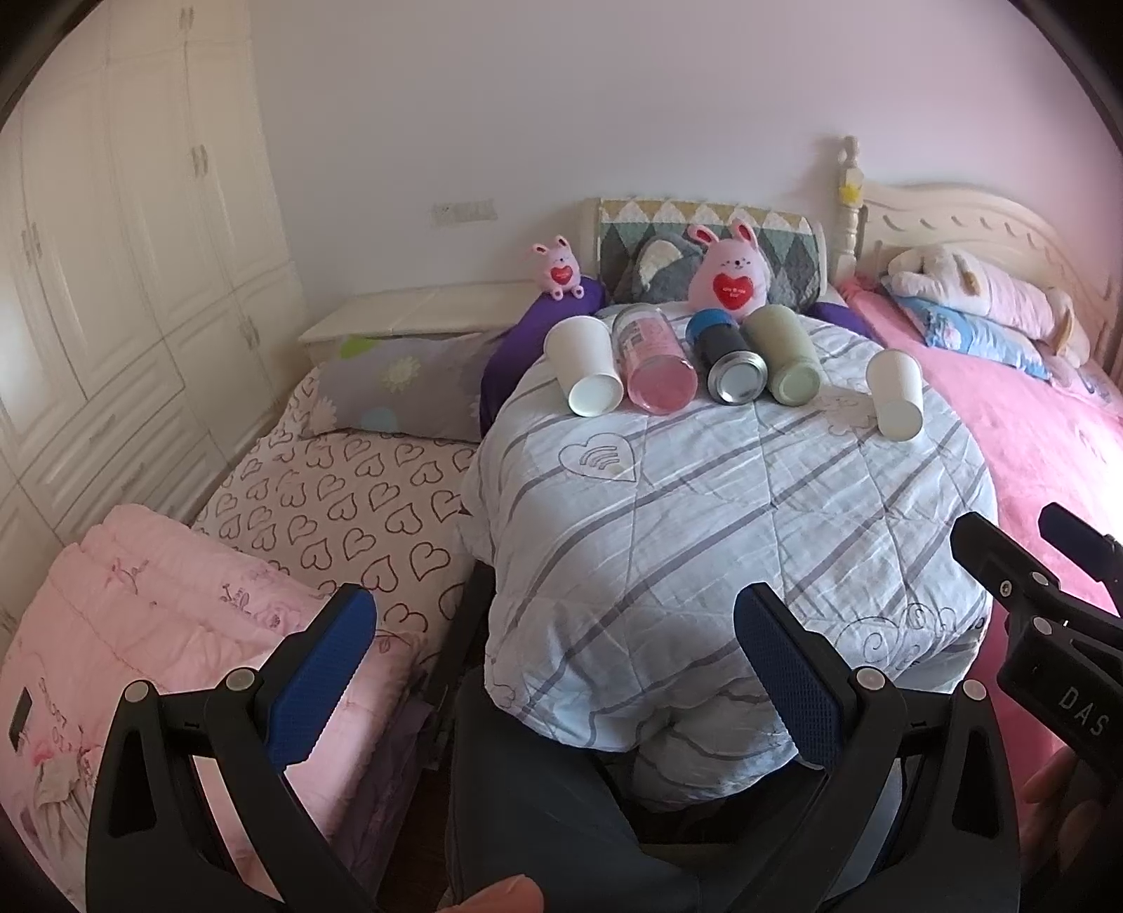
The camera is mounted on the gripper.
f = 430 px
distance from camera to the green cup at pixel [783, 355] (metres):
0.374
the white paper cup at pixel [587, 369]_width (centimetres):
5.5
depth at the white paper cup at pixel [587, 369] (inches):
14.7
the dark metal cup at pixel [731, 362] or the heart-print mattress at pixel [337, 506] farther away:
heart-print mattress
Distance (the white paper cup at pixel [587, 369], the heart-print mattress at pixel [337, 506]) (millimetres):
813
